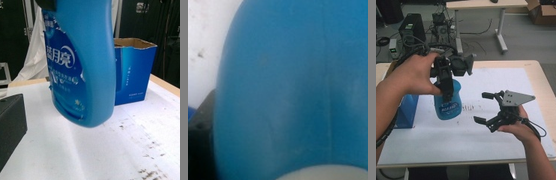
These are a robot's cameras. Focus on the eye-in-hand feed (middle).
A string stretched from the point at <233, 160> to the bottle @ <326, 71> would measure 3.5 cm.
The distance from the camera to the bottle @ <326, 71> is 6.6 cm.
The camera is separated from the point at <339, 128> by 6.3 cm.
The 3D distance between the point at <220, 153> and the point at <339, 128> comes to 3.5 cm.
The direct distance between the point at <316, 11> and the point at <321, 71> works out to 1.8 cm.
The point at <232, 162> and the point at <299, 13> sit about 4.5 cm from each other.
